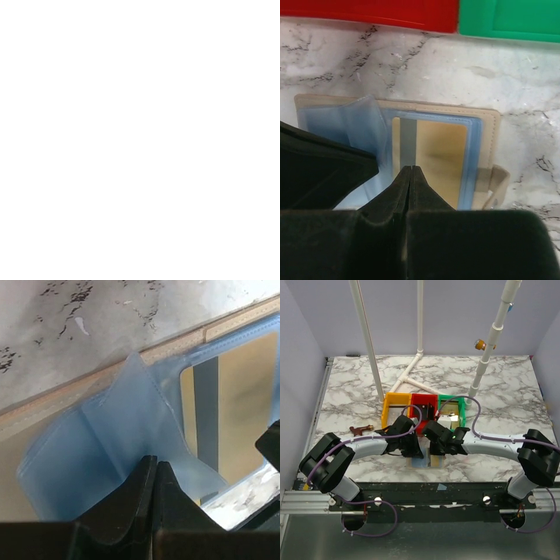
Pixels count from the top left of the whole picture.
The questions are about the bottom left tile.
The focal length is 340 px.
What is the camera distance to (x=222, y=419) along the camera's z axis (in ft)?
0.52

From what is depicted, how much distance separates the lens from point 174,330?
0.13 meters

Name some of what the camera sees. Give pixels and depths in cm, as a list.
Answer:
- blue sleeve leaf (96, 436): 12.8 cm

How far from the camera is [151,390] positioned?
13.2cm

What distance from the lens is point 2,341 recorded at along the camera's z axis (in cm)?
9.9

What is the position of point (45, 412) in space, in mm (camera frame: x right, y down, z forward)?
(-31, -2, 114)

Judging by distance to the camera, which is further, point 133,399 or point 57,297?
point 133,399

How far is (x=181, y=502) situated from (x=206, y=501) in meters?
0.10

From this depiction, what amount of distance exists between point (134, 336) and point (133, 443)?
0.04 metres

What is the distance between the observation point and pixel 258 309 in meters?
0.14

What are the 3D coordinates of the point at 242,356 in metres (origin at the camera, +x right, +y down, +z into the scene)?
(0.045, -0.028, 0.147)

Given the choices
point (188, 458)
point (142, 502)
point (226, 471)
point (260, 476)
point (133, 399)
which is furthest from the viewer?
point (260, 476)

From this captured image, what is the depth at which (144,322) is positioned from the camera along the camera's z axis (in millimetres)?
120

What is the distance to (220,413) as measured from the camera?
0.514 feet

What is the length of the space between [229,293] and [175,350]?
0.108 ft

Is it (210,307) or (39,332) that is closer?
(39,332)

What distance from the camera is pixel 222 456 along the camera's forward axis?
0.17 metres
